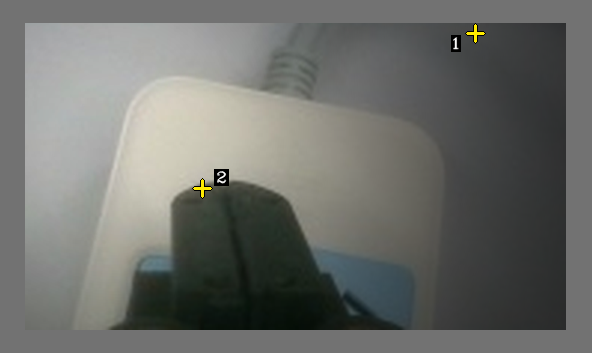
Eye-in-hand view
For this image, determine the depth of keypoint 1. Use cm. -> 19.9 cm.
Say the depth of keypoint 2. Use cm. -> 12.7 cm.
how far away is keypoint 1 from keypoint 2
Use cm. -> 10.9 cm.
